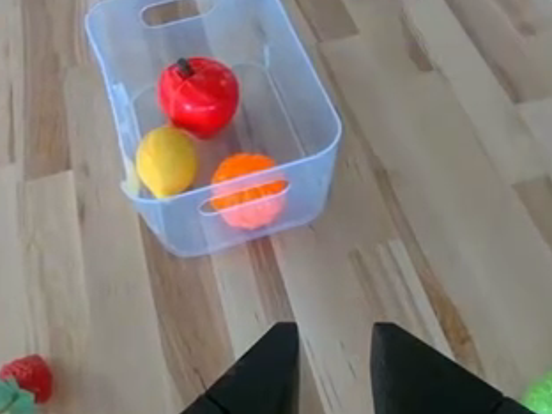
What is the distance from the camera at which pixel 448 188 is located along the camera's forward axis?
0.421m

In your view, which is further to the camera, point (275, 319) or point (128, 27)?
point (128, 27)

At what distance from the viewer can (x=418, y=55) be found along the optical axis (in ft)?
1.646

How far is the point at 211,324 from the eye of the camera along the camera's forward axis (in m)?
0.374

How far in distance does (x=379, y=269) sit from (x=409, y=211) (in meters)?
0.053

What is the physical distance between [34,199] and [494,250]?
1.119 feet

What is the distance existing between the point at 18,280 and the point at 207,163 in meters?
0.161

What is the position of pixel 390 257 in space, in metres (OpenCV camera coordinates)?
(0.079, 0.035, 0.393)

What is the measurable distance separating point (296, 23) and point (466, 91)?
0.548ft

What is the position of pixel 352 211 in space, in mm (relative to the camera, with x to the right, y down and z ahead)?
(56, 4, 416)

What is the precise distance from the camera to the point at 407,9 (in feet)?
1.761

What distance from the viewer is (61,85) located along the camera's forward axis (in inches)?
20.18

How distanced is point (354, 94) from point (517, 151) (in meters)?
0.137

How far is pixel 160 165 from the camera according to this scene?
0.392 meters

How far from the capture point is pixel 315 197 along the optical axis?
0.385 metres

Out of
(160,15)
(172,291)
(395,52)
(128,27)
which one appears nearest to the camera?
(172,291)

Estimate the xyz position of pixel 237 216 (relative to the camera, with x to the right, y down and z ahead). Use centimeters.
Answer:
(-2.4, 0.7, 37.0)

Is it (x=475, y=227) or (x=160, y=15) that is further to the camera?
(x=160, y=15)

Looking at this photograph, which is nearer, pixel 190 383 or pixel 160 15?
pixel 190 383

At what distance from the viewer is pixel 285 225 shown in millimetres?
404

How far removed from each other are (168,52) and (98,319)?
0.802ft

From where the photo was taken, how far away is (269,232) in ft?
1.330

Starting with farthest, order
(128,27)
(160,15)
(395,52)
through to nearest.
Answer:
(160,15) > (395,52) > (128,27)
